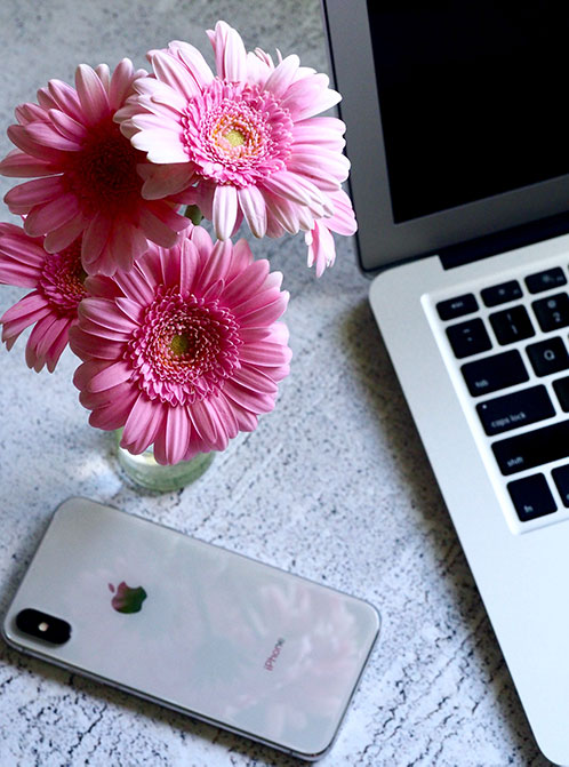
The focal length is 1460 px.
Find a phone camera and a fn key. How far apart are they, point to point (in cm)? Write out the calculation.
Phone camera: pixel (43, 625), depth ≈ 58.7 cm
Fn key: pixel (531, 497), depth ≈ 59.4 cm
Gap in the image plane ≈ 20.4 cm
Depth gap = 59.4 - 58.7 = 0.7 cm
Straight-line distance = sqrt(gap in the image plane^2 + depth gap^2) = sqrt(20.4^2 + 0.7^2) = 20.4 cm
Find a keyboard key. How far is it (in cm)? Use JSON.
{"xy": [515, 409], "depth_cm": 60.2}
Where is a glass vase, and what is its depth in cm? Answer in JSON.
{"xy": [160, 472], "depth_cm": 60.7}
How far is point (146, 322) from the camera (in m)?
0.47
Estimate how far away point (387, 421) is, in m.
0.63
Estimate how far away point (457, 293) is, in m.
0.62
